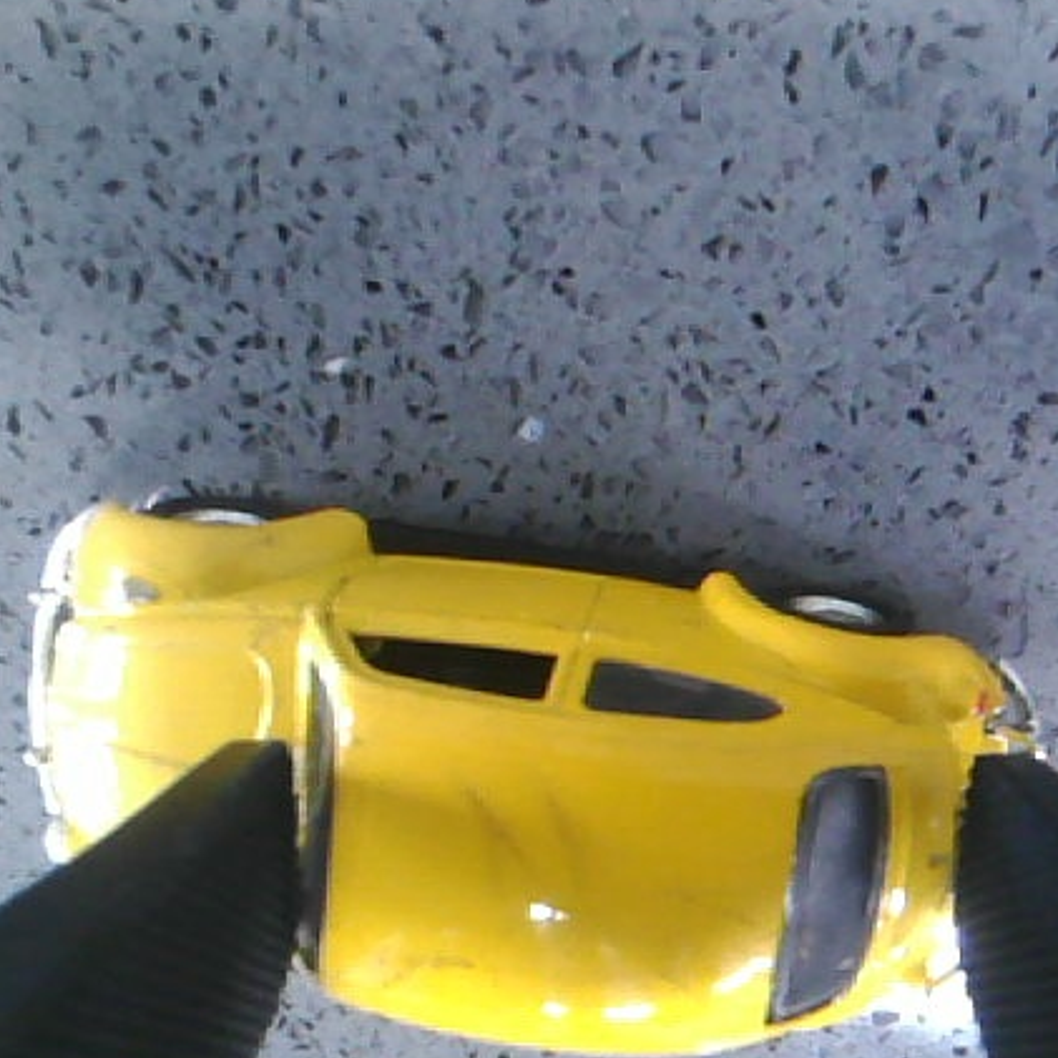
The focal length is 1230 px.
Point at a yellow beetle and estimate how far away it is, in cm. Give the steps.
Location: (621, 815)
Endpoints: (474, 1036), (552, 568)
Size in pixels = sqrt((552 - 474)^2 + (1036 - 568)^2) = 474 px
Real size: about 4.7 cm
Distance = focal length * real size / size in pixels = 1230 * 4.7 / 474 = 12.2 cm
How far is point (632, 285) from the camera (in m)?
0.140
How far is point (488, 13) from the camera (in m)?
0.134
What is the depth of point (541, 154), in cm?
13.7
